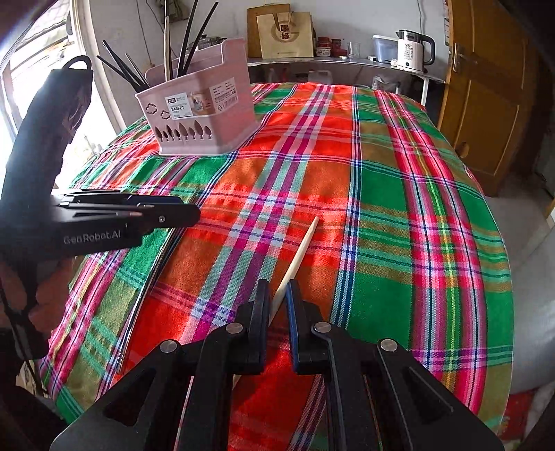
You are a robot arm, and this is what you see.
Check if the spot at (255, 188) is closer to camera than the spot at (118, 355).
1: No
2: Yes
1
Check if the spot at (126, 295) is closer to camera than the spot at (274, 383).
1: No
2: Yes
1
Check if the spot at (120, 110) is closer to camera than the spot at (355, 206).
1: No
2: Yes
1
